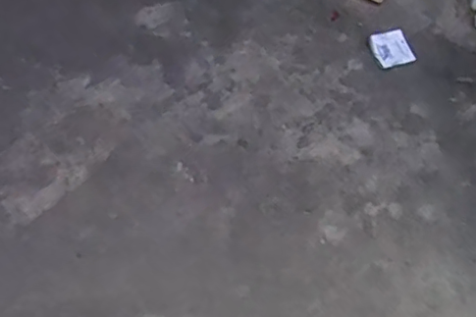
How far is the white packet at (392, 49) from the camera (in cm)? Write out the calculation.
Edge pixels: (372, 53), (408, 44)
Physical span ≈ 10.5 cm
Apparent span = √((408 − 372)² + (53 − 44)²) = 37 px
Focal length ≈ 600 px
Depth = focal length × physical span / apparent span = 600 × 10.5 / 37 = 170.3 cm
